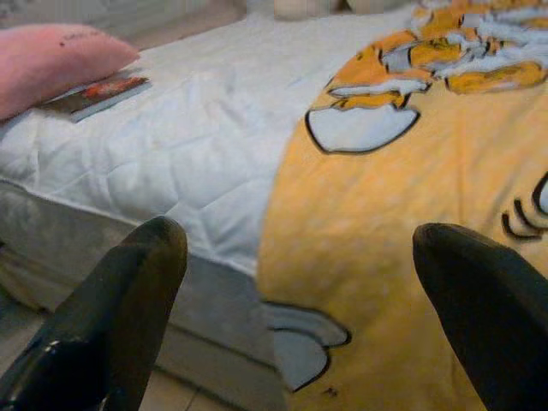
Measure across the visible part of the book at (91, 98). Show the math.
Physical size ≈ 19.6 cm
Opposite edges: (56, 114), (143, 77)
Size in the image = √((143 − 56)² + (114 − 77)²) = 95 px
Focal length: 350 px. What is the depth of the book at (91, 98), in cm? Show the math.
Depth = focal length × physical size ÷ size in the image = 350 × 19.6 ÷ 95 = 72.2 cm
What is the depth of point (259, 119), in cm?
50.4
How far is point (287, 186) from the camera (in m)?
0.39
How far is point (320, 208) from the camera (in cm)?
35.3
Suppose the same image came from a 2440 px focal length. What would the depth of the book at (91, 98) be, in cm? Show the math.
Depth = focal length × physical size ÷ size in the image = 2440 × 19.6 ÷ 95 = 503.4 cm
